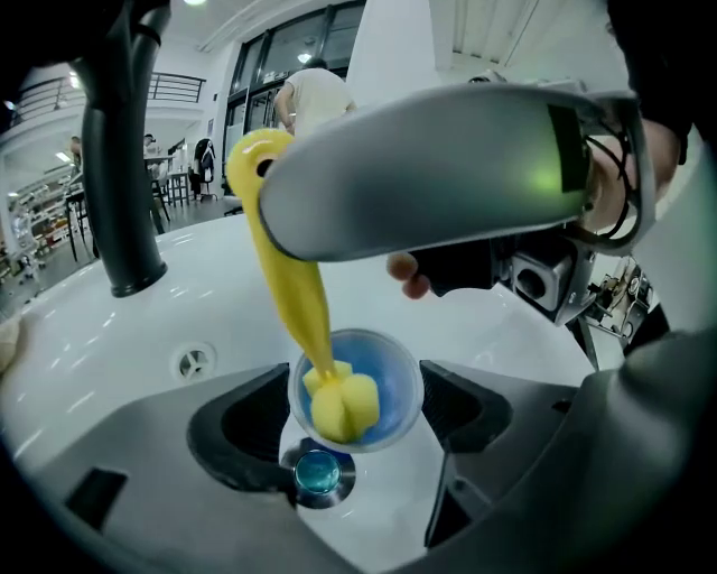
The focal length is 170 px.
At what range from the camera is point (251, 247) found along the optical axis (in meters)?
0.16

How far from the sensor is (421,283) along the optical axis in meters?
0.10

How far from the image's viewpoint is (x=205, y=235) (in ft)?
0.44

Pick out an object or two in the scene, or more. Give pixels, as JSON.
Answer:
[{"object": "small translucent blue cup", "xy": [387, 387]}, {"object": "drain", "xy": [317, 471]}]

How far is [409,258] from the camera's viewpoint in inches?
3.55

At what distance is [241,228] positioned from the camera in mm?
168

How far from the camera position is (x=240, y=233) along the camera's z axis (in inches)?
6.32

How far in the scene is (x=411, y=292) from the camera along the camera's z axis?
0.324 ft

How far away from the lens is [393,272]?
9.4cm
